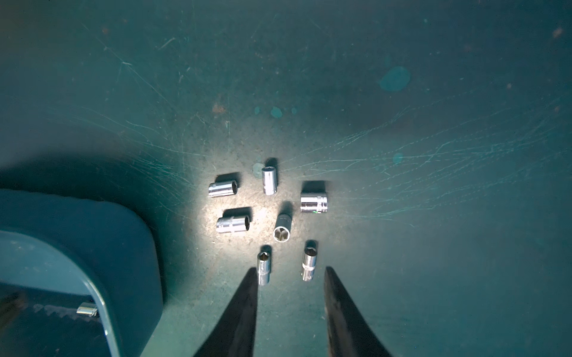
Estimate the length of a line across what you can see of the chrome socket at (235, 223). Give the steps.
Actual span ≈ 2.8 cm
Edges: (216, 225), (249, 223)
Apparent span = sqrt((249 - 216)^2 + (225 - 223)^2) = 33 px
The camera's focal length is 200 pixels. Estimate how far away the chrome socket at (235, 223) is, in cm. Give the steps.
Depth = focal length * actual span / apparent span = 200 * 2.8 / 33 = 17.0 cm
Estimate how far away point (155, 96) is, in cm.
15.5
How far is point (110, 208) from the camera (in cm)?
16.7
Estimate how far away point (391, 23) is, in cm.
13.0
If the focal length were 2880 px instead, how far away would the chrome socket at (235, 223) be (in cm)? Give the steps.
Depth = focal length * actual span / apparent span = 2880 * 2.8 / 33 = 244.4 cm
